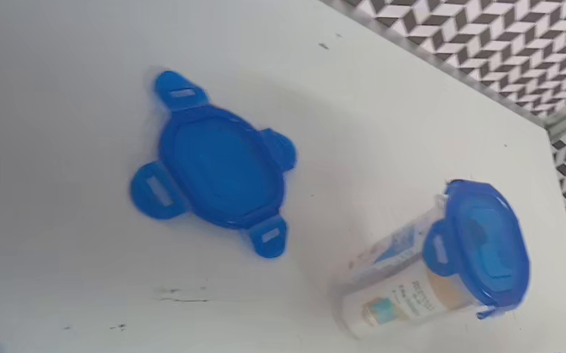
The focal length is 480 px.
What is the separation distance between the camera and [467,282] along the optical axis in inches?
11.27

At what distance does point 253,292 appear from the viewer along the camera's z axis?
37.2 cm

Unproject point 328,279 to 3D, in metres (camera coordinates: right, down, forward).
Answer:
(0.037, 0.082, 0.410)

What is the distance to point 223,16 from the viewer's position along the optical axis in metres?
0.477

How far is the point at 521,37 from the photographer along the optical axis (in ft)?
2.012

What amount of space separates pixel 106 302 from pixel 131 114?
0.405 ft

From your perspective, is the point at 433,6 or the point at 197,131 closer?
the point at 197,131

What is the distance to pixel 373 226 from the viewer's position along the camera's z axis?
464 mm

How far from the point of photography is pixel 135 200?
0.361 m

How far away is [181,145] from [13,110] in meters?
0.085

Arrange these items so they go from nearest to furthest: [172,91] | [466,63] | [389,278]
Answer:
[389,278]
[172,91]
[466,63]

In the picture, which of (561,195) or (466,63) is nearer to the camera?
(466,63)

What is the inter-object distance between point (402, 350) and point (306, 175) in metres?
0.172

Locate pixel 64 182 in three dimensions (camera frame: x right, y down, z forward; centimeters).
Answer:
(-11.7, 0.9, 34.6)

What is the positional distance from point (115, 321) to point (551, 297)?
54.2 centimetres

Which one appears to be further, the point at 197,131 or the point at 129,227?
the point at 197,131

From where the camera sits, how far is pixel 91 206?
1.140 feet

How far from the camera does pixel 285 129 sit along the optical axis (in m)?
0.457

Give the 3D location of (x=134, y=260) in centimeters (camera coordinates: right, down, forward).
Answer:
(-8.5, 5.3, 34.3)

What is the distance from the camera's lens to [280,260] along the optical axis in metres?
0.395

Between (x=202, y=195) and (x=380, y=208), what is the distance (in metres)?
0.179

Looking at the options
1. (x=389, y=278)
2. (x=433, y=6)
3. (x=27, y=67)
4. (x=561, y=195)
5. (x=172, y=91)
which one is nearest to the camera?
(x=389, y=278)

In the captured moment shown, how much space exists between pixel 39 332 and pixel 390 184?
0.315 metres
